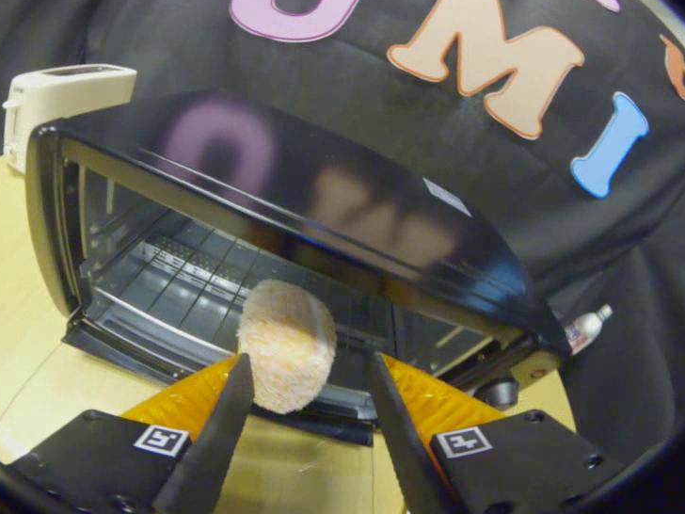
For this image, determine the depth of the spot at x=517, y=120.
47.5 cm
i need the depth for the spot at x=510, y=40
36.7 cm
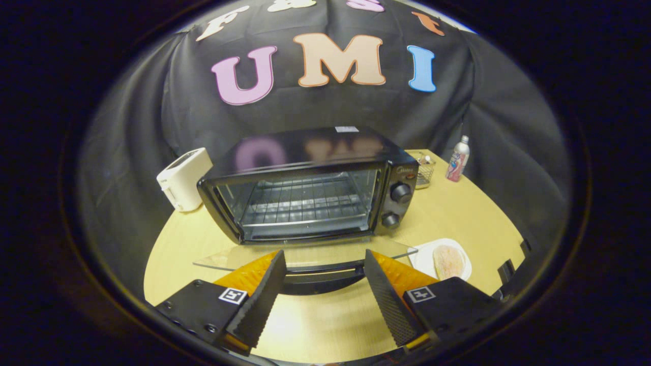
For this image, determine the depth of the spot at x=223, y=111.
52.9 cm
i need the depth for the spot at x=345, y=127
35.0 cm
